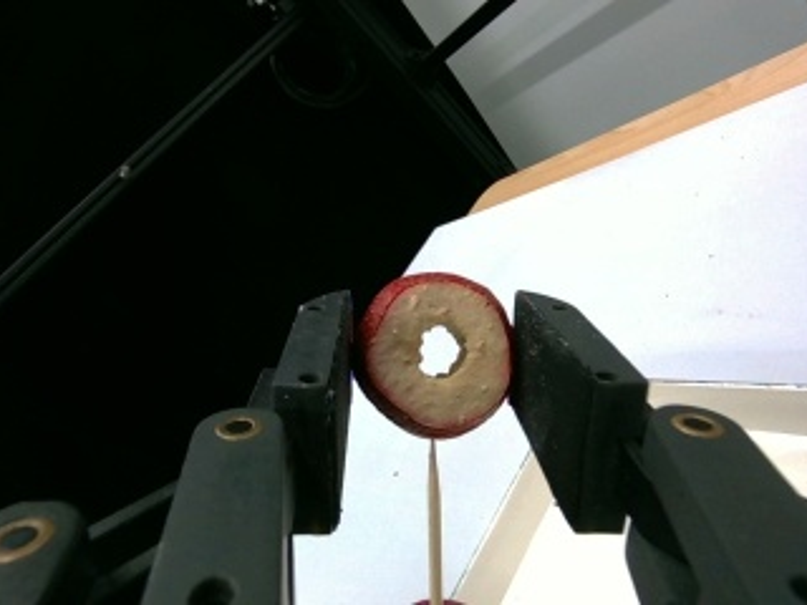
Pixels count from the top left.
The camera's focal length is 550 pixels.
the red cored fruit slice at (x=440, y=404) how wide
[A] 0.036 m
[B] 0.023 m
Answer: B
